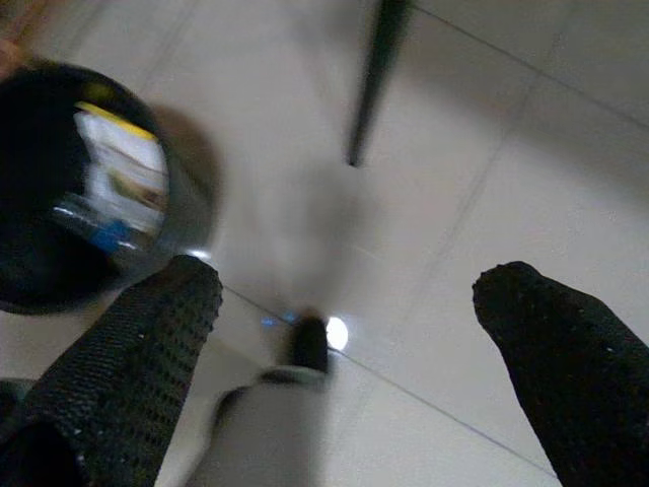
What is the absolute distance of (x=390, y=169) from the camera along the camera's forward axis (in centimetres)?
64.3

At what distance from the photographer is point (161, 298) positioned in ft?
0.254

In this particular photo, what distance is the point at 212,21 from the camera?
66.1cm

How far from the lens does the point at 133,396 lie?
0.064 m

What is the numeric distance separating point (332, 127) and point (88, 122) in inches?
13.26

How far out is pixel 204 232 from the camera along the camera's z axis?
0.629 m

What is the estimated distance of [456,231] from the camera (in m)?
0.639

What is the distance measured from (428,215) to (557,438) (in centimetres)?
58.6

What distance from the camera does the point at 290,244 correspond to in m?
0.640

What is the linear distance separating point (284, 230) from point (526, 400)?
56.9cm

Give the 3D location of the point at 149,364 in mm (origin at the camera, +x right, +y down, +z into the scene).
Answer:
(-29, 21, 68)

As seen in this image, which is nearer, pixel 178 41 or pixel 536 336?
pixel 536 336

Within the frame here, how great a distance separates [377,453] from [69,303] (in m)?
0.473

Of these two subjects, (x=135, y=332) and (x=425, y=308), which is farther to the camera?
(x=425, y=308)

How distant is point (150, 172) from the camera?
1.730ft

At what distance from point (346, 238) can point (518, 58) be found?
1.319ft

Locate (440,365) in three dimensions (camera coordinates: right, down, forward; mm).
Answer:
(181, 192, 628)

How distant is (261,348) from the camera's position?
63.3cm

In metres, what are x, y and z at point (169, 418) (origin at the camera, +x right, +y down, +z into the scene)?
(-0.028, 0.033, 0.075)

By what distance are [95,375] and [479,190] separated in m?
0.654

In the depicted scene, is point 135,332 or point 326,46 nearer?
point 135,332
